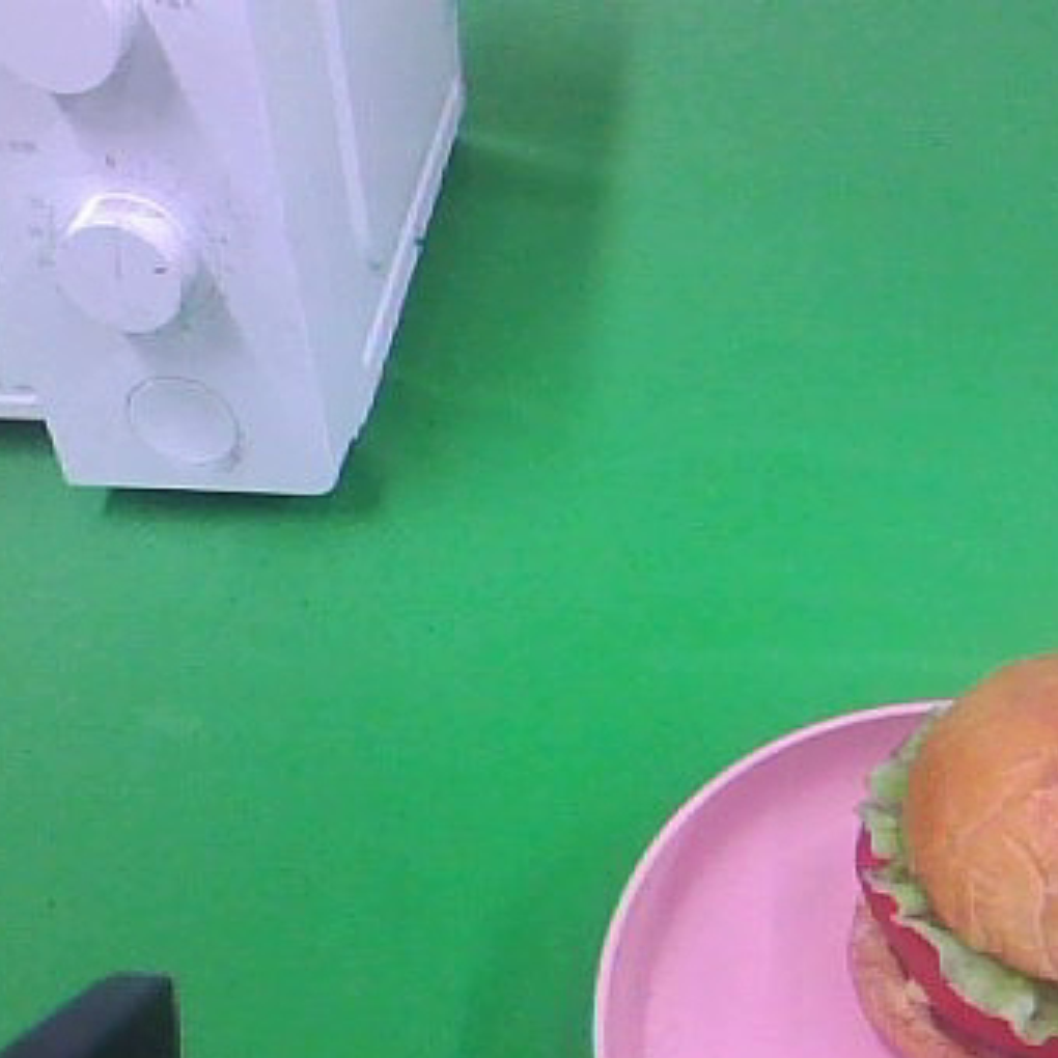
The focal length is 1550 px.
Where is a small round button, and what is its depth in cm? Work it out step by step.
Position in the image: (126, 247)
Endpoints: (97, 321), (155, 204)
Size in the image = sqrt((155 - 97)^2 + (321 - 204)^2) = 131 px
Actual size: about 3.8 cm
Depth = focal length * actual size / size in the image = 1550 * 3.8 / 131 = 45.0 cm
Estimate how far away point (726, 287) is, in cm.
63.9
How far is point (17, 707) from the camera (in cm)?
49.3
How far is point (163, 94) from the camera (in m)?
0.419
